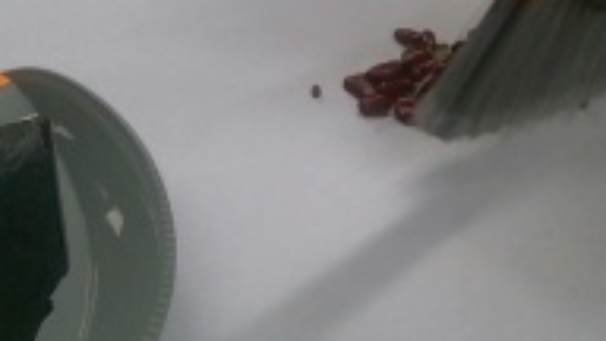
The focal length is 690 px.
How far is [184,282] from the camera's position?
0.698 ft

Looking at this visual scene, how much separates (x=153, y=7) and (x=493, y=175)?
16.8 cm

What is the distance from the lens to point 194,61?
29.0cm

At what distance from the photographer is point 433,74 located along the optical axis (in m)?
0.309

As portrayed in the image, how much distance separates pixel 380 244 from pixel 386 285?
17mm

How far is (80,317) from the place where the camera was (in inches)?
7.63

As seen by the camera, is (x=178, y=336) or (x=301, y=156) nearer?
(x=178, y=336)

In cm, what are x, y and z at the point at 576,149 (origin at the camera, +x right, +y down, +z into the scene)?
(11.9, -0.9, 29.5)

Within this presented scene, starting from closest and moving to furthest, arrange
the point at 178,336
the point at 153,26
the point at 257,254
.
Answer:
1. the point at 178,336
2. the point at 257,254
3. the point at 153,26

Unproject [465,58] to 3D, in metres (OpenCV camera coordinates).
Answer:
(0.057, -0.039, 0.236)

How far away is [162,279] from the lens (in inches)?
6.78

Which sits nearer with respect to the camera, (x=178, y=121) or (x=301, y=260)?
(x=301, y=260)

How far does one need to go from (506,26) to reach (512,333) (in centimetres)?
10.1

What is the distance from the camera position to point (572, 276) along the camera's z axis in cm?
24.2

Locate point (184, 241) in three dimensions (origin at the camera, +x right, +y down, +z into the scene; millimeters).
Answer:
(-38, 23, 224)

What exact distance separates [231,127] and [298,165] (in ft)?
0.099

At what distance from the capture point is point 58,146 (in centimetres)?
23.1

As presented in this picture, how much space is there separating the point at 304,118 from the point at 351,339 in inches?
3.92

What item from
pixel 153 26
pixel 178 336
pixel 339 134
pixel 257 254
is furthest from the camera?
pixel 153 26

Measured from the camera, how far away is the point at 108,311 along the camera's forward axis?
0.620 ft

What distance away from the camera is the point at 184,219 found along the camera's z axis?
0.230 meters

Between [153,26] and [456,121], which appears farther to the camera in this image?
[153,26]

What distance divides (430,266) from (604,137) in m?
0.126
